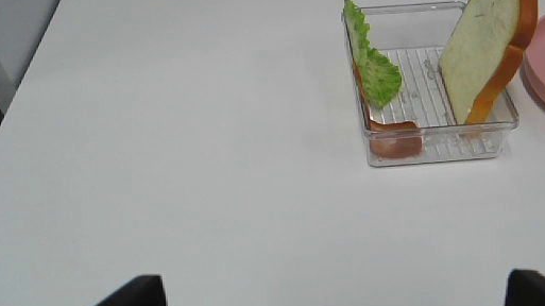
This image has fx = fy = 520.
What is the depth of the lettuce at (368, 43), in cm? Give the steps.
Physical span ≈ 9.8 cm
Edge pixels: (356, 5), (388, 101)
Span in pixels = √((388 - 356)² + (101 - 5)²) = 101 px
Depth = focal length · physical span / span in pixels = 520 · 9.8 / 101 = 50.5 cm
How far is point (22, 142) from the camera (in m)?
0.495
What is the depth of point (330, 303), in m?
0.387
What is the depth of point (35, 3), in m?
0.616
